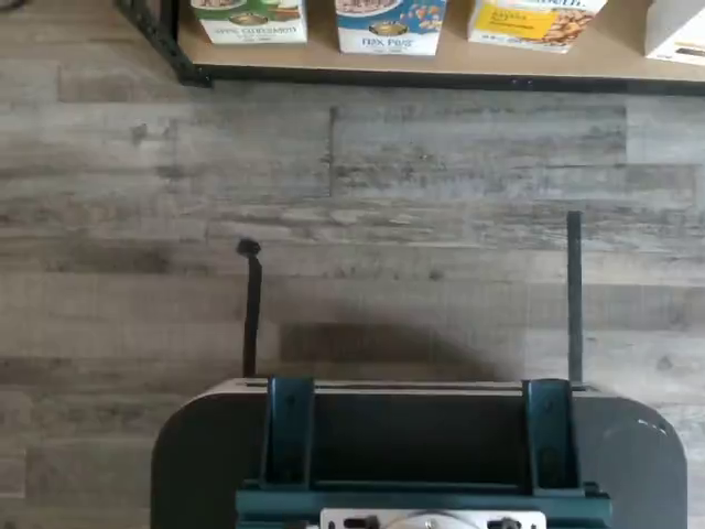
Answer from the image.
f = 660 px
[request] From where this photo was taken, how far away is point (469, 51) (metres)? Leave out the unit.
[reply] 0.887
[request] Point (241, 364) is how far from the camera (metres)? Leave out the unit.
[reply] 0.968
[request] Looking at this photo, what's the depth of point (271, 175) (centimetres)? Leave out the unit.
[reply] 96.8
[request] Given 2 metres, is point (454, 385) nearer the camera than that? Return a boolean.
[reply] True
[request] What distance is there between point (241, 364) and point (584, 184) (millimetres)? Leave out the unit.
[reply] 557
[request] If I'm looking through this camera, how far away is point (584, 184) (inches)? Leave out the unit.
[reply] 37.5
